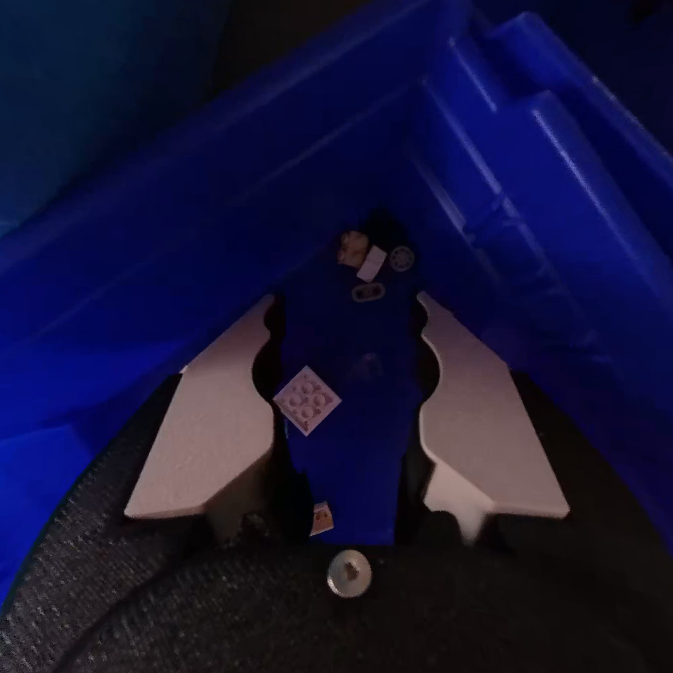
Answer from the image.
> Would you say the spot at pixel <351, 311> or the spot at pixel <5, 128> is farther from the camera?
The spot at pixel <351, 311>.
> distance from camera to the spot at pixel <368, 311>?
About 0.174 m.
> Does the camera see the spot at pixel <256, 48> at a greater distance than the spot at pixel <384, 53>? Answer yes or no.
Yes.
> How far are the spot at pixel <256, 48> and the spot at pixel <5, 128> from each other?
About 0.151 m.
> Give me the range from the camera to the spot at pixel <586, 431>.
About 0.133 m.
